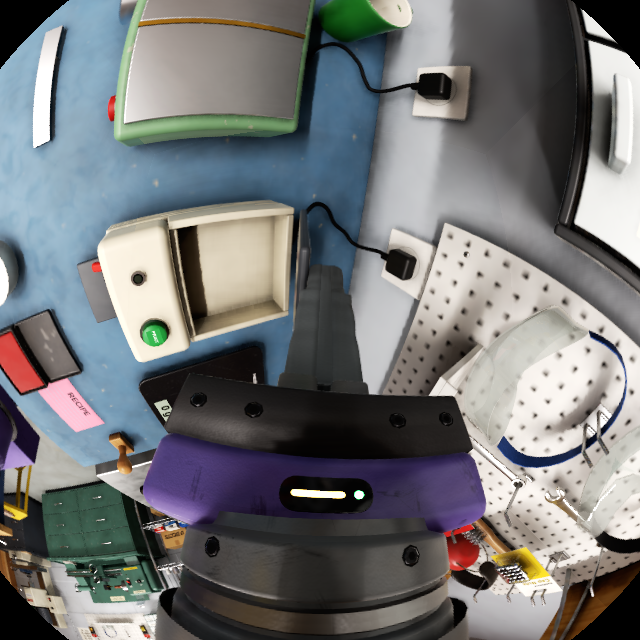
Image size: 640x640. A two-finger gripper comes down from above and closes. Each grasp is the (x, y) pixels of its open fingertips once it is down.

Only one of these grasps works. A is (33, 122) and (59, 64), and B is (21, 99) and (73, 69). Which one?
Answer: B

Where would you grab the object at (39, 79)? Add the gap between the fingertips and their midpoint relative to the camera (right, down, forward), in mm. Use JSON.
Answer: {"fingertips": [[29, 91], [63, 76]], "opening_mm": 45, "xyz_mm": [-276, -238, 35]}

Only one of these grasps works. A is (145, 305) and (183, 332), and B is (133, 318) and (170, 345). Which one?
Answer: B

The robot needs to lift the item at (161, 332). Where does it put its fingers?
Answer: [[132, 332], [176, 329]]

